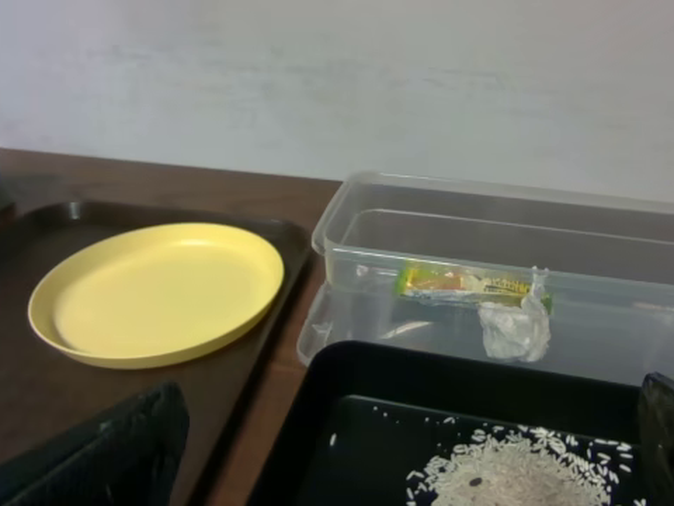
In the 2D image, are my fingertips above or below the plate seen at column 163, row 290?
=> In the 2D image, the fingertips are below the plate seen at column 163, row 290.
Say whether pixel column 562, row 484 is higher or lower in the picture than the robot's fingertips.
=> Pixel column 562, row 484 is lower in the picture.
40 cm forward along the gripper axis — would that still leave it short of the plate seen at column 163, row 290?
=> no
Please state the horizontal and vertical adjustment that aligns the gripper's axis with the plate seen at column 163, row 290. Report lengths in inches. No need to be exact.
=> Move the gripper 8 in to the left and 5 in down.
